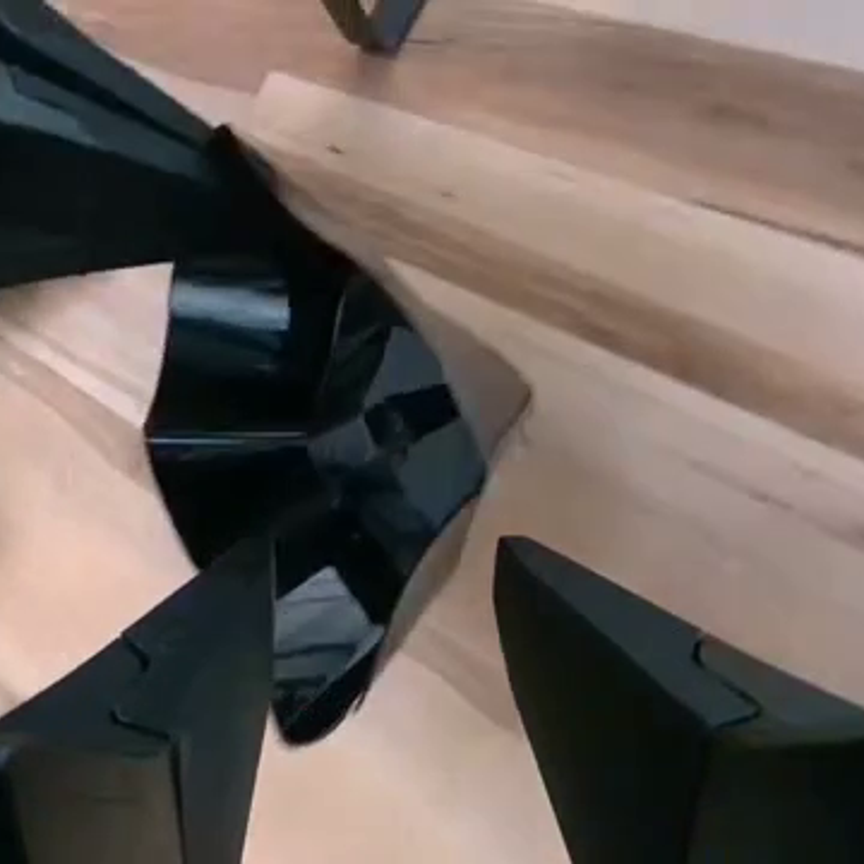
Q1. Looking at this frame, how far are the fingertips from the glossy black mini plate @ (320,457)? No need to be exact.
A1. 42 millimetres

